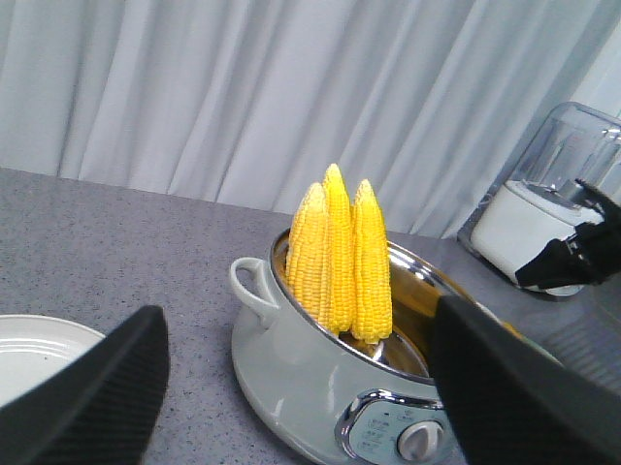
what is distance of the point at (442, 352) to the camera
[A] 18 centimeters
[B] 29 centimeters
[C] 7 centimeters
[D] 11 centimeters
[D]
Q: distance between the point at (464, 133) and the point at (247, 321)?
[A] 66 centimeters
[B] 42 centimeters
[A]
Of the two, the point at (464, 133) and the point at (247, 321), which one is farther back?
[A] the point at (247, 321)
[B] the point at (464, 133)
[B]
